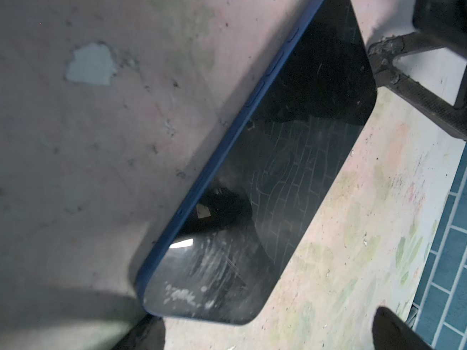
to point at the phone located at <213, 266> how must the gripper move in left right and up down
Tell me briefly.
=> Shift it 22 mm to the left and 12 mm up.
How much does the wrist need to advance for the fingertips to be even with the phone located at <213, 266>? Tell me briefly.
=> That'd be 15 mm.
